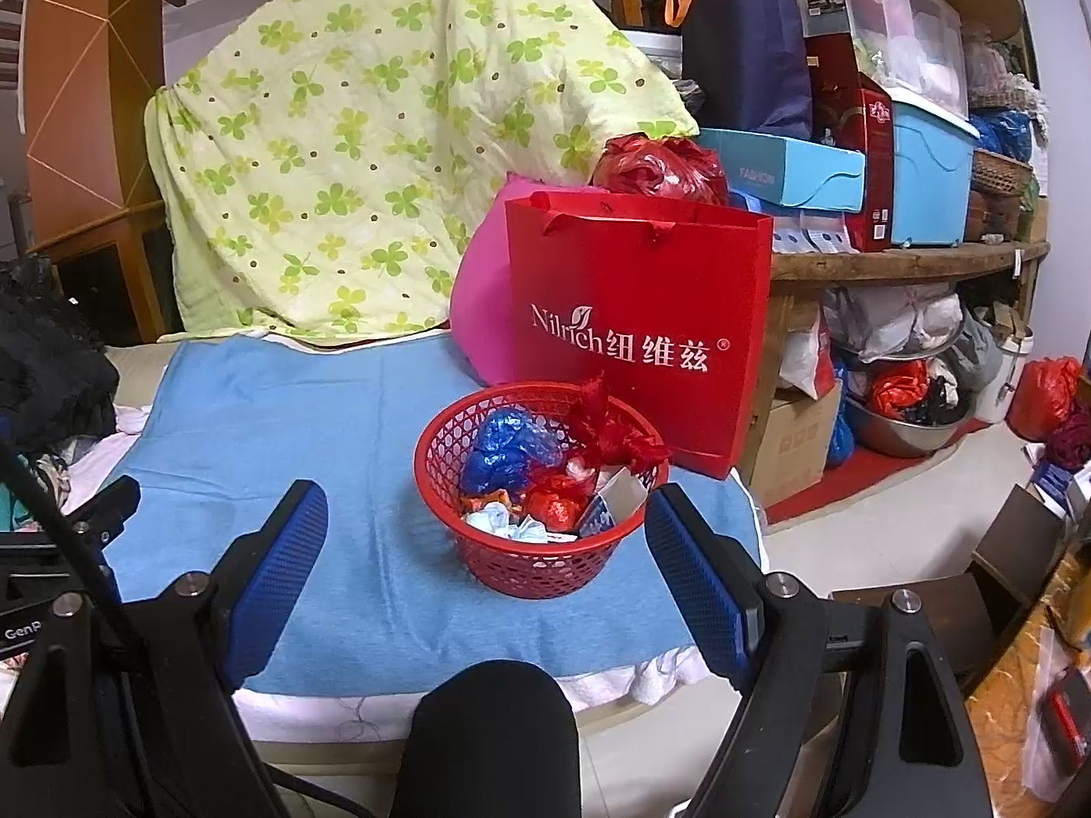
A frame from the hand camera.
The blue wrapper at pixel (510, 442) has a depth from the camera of 50.0 cm.
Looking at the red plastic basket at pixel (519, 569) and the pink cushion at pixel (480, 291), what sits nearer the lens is the red plastic basket.
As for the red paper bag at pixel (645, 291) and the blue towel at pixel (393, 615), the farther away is the red paper bag.
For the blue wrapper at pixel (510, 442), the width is 10.7 cm.
